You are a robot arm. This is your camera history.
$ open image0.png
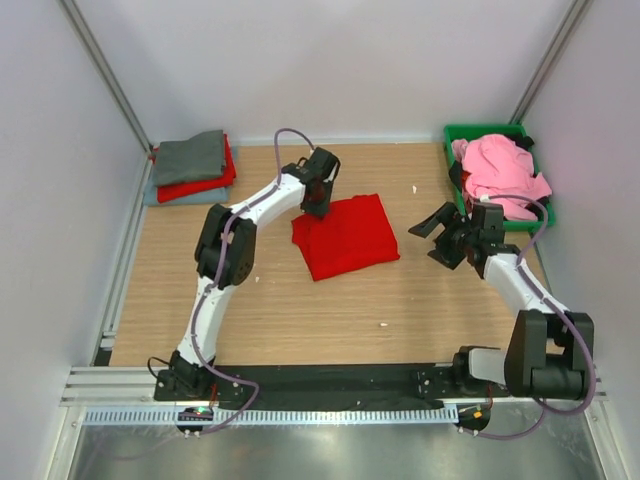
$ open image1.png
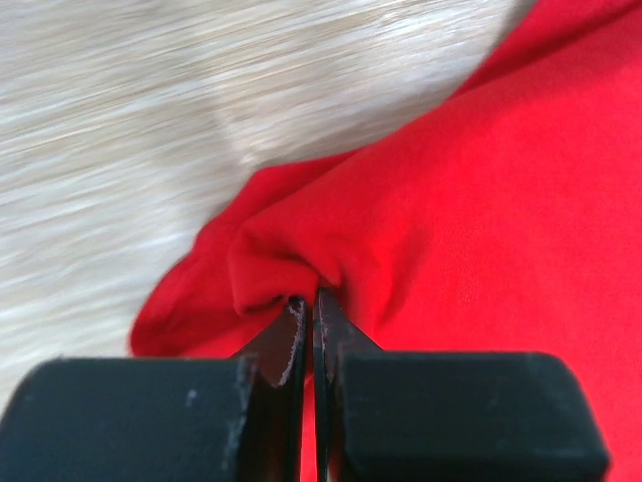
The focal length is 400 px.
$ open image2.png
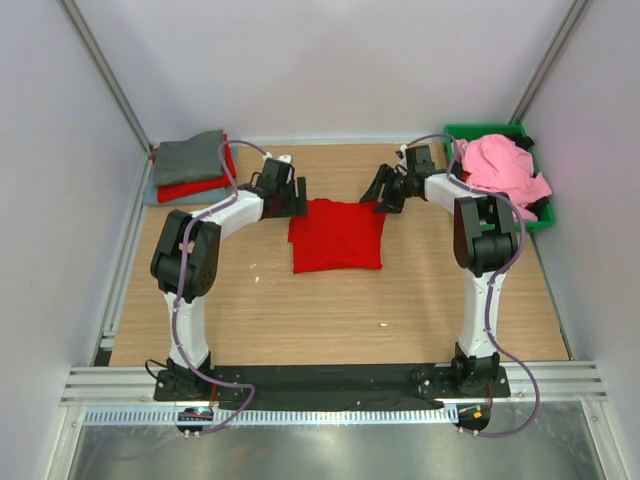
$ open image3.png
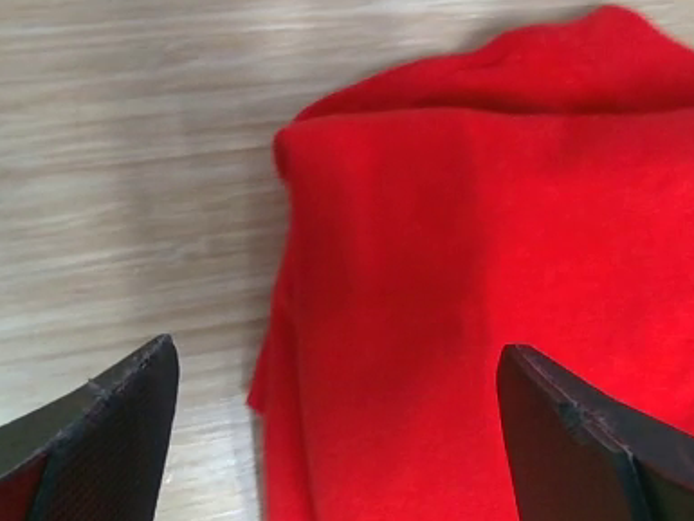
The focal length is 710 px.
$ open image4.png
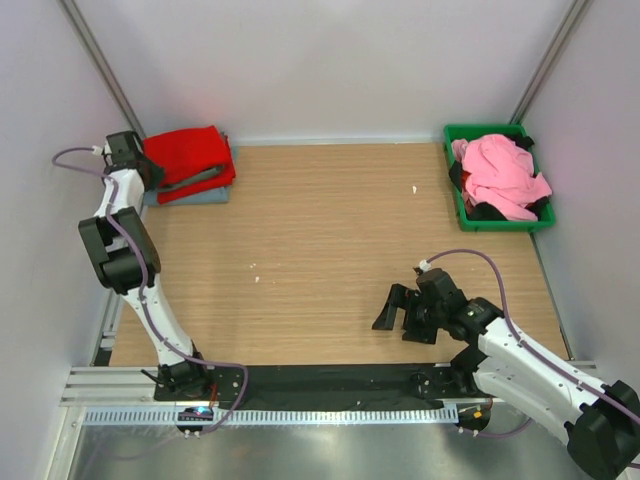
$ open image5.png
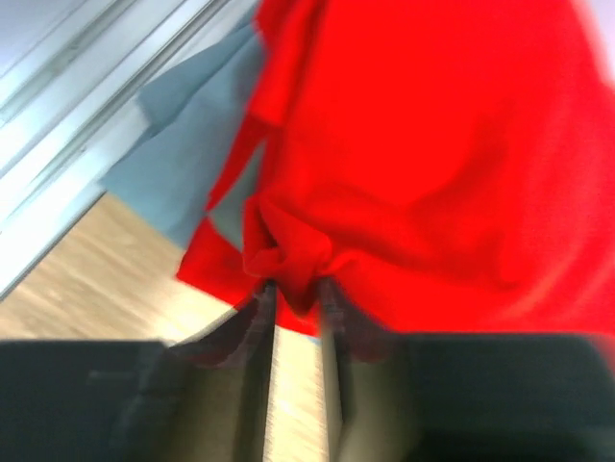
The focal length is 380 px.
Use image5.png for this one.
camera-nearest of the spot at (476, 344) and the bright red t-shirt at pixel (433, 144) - the spot at (476, 344)
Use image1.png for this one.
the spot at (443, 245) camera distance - 154 millimeters
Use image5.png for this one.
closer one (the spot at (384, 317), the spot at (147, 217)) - the spot at (384, 317)
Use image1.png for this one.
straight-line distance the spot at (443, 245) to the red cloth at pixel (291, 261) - 60 millimeters
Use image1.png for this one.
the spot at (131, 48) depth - 134 millimeters
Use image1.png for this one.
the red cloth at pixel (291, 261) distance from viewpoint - 150 millimeters
